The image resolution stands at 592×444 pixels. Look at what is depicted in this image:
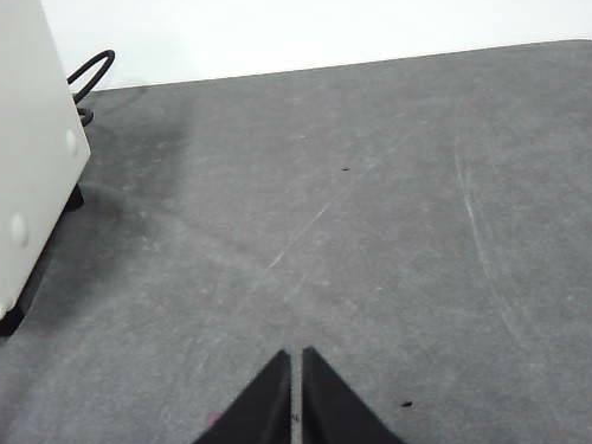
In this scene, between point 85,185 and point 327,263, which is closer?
point 327,263

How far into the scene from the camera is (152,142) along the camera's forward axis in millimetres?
535

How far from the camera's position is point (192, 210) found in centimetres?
41.7

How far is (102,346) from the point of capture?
0.975 ft

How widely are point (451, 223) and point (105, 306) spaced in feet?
0.773

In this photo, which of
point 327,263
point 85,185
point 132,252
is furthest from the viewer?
point 85,185

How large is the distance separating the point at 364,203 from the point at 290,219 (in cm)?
5.8

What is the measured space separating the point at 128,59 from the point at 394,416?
570 mm

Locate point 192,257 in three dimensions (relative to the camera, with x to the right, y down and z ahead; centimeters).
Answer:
(-7.1, 2.4, 36.3)

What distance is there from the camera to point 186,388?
267 mm

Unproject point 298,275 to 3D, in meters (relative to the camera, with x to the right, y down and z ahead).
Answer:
(0.002, 0.034, 0.338)

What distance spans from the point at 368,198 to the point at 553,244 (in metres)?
0.132

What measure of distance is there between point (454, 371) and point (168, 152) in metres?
0.349

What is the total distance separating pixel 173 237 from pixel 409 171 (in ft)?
0.651

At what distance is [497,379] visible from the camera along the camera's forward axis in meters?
0.257

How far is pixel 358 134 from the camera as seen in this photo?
512mm

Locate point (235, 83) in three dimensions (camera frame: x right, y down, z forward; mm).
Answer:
(-76, -172, 670)

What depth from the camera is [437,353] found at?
27.4 centimetres

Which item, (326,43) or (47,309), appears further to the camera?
(326,43)

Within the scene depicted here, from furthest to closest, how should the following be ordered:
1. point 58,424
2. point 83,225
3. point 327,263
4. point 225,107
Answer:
point 225,107 → point 83,225 → point 327,263 → point 58,424

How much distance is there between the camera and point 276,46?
673mm

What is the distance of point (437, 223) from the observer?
1.230 ft

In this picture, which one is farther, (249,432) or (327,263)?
(327,263)
